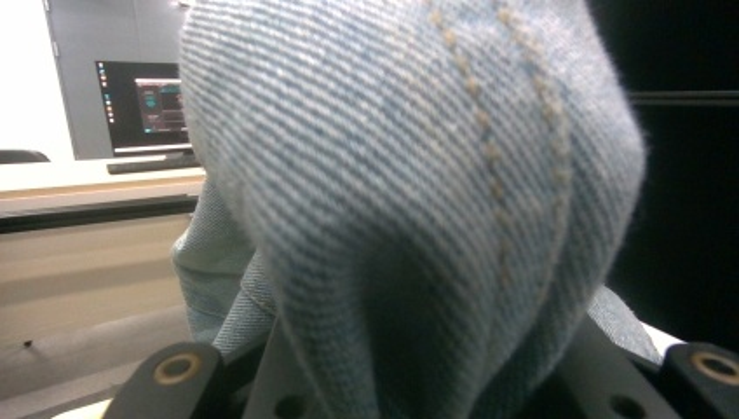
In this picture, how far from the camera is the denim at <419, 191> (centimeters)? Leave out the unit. 5.1
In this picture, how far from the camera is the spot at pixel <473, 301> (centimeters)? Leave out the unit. 5.4
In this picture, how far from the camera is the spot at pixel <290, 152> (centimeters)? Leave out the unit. 5.3
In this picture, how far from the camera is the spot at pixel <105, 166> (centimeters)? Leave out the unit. 142.1
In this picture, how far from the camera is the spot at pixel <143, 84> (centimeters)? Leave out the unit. 134.1
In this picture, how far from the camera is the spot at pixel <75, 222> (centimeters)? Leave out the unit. 92.3
